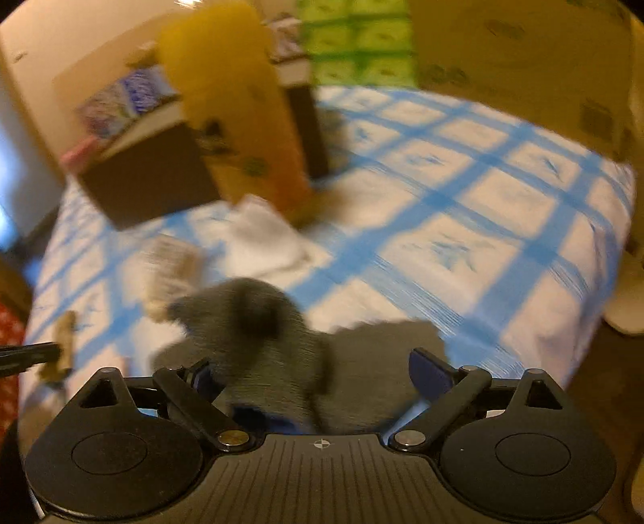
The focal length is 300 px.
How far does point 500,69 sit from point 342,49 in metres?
0.343

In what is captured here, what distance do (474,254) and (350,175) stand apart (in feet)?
0.571

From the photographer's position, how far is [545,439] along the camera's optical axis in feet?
0.151

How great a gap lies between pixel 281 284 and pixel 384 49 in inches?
21.18

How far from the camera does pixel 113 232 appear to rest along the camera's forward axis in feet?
1.265

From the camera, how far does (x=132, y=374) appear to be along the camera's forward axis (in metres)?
0.218

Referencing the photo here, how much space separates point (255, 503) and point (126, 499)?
0.076ft

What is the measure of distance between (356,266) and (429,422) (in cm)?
18.4

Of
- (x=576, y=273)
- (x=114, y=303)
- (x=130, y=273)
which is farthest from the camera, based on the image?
(x=130, y=273)

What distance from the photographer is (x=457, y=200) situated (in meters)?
0.268

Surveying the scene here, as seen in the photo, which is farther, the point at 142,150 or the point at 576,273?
the point at 142,150

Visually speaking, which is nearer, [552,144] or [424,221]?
[424,221]

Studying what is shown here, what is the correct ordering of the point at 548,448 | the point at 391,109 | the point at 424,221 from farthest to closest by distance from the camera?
the point at 391,109
the point at 424,221
the point at 548,448

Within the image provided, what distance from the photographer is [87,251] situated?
376mm

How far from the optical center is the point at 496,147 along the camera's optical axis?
31.5cm

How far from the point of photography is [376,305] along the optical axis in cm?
21.4

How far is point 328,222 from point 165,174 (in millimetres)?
211

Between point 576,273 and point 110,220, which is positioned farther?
point 110,220

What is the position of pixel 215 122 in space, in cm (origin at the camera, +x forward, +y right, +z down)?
(19.6, -8.0, -11.8)

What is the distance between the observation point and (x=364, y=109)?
0.456 metres

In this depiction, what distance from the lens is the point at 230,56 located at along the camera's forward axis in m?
0.163

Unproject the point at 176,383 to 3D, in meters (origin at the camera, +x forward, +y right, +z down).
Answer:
(0.079, -0.043, 0.031)

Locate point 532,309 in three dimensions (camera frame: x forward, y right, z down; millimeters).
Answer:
(175, 150, 22)
